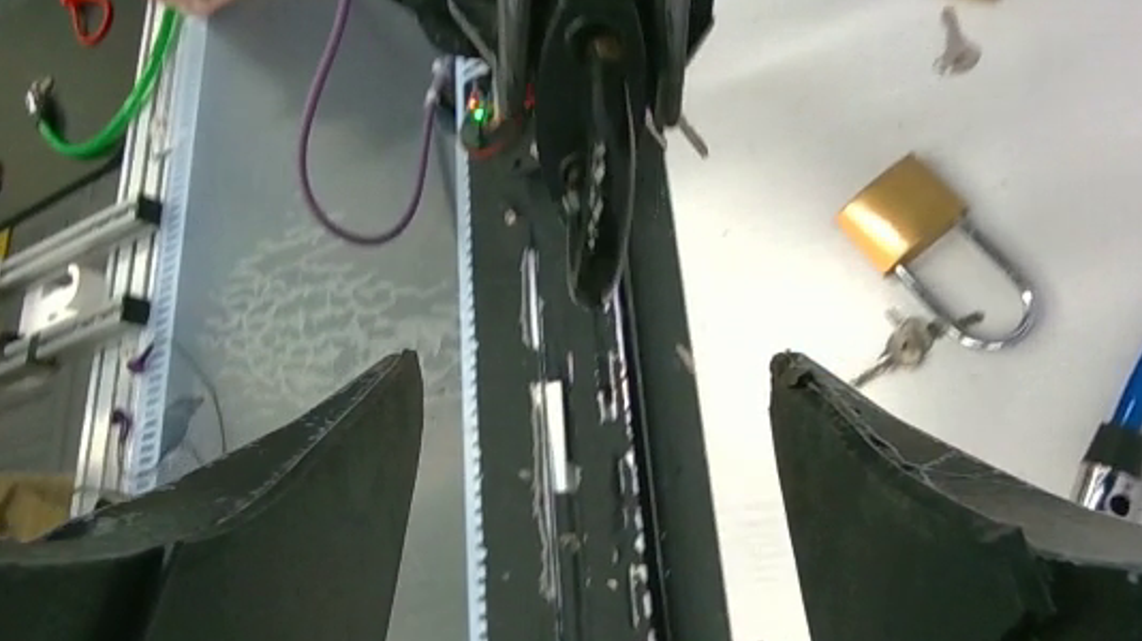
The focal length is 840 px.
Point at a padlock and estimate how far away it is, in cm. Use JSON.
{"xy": [903, 212], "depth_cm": 45.0}
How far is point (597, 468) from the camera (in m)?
0.513
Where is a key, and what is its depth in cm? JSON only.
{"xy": [961, 52], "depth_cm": 47.6}
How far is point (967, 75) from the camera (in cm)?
47.2
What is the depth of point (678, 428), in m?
0.502
